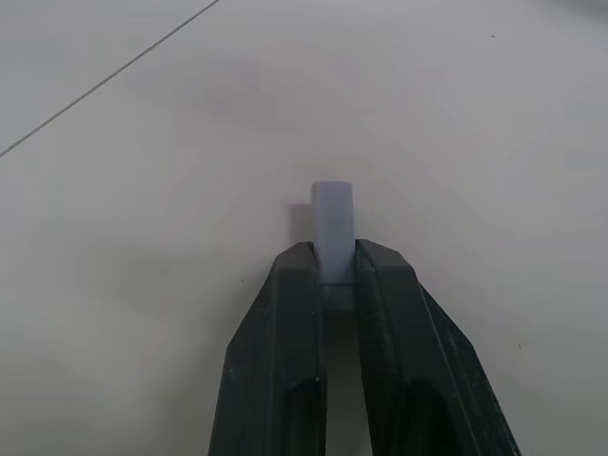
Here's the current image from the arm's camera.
Input: the point at (x=365, y=348) further than 100 millimeters from cam
(yes/no)
Output: No.
Input: is the point at (x=285, y=339) nearer to camera compared to the point at (x=25, y=144)
(yes/no)
Output: Yes.
Input: How far does the camera sit from the point at (x=277, y=341)? (Unit: mm)
Output: 64 millimeters.
